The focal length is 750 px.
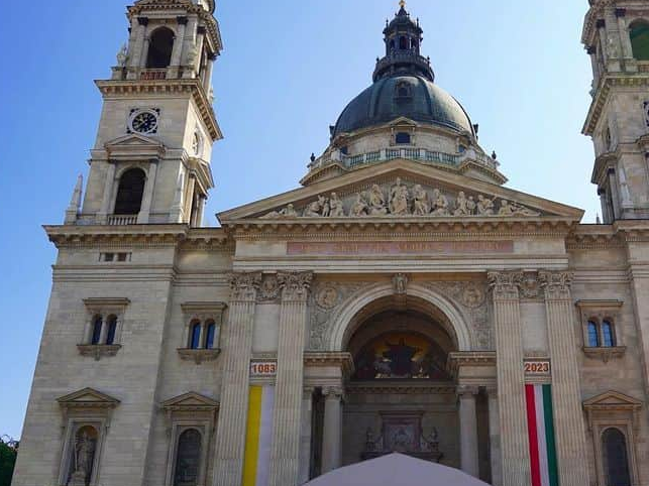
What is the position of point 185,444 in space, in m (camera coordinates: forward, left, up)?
(32.15, 5.83, -8.50)

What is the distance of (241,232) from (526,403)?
48.1ft

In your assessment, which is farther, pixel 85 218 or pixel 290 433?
pixel 85 218

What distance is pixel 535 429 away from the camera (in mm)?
29934

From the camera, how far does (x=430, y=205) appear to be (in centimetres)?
3478

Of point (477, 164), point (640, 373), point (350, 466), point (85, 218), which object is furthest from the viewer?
point (477, 164)

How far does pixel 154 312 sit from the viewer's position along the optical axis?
3403 cm

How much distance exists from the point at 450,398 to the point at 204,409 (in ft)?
39.5

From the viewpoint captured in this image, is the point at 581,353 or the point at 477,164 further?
the point at 477,164

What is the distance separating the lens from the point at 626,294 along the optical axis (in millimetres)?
32853

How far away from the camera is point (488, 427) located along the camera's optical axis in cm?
3335

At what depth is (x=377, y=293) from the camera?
33.7 metres

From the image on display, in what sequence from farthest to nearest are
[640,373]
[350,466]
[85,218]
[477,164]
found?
[477,164] → [85,218] → [640,373] → [350,466]

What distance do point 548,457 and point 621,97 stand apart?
19.3 meters

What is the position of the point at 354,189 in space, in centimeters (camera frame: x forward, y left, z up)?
(3572, -146, 255)

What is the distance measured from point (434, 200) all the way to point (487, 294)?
16.8 feet

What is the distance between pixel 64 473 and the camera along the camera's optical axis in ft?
103

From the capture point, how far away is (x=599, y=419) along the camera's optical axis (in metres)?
30.5

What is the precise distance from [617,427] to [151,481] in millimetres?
19364

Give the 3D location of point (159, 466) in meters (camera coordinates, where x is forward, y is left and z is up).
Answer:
(31.60, 6.76, -9.25)

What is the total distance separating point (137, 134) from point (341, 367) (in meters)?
16.2

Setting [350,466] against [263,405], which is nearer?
[350,466]

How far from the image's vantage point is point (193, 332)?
34.3 m
